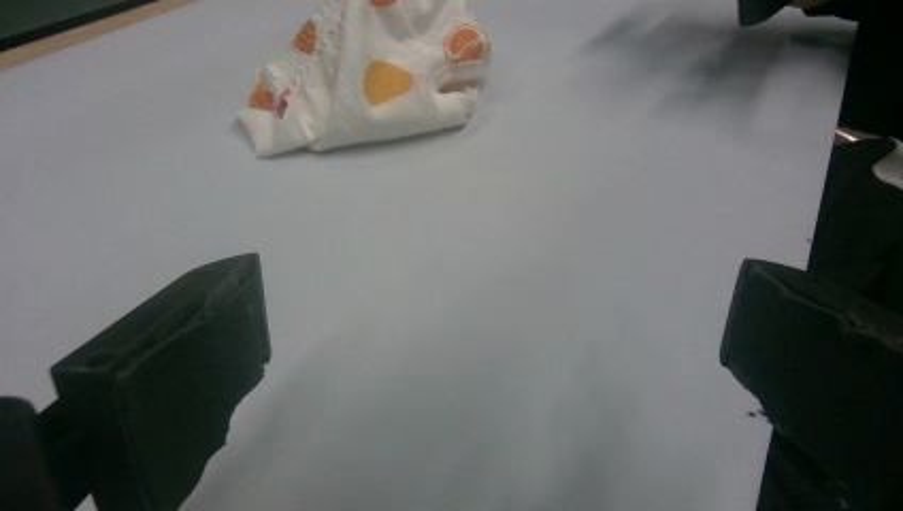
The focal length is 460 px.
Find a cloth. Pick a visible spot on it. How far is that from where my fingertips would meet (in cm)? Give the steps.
Where the fingertips would meet: pixel (491, 286), depth ≈ 11.4 cm
Cloth: pixel (367, 73), depth ≈ 24.4 cm
Ahead = object depth - fingertip depth = 24.4 - 11.4 = 13.0 cm
Right of the fingertips ≈ -5.4 cm
Down from the fingertips ≈ -10.4 cm
Distance = √(ahead² + right² + down²) = √(13.0² + (-5.4)² + (-10.4)²) = 17.5 cm
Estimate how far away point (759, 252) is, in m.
0.20
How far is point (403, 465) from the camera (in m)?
0.14
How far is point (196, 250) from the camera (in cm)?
20.7
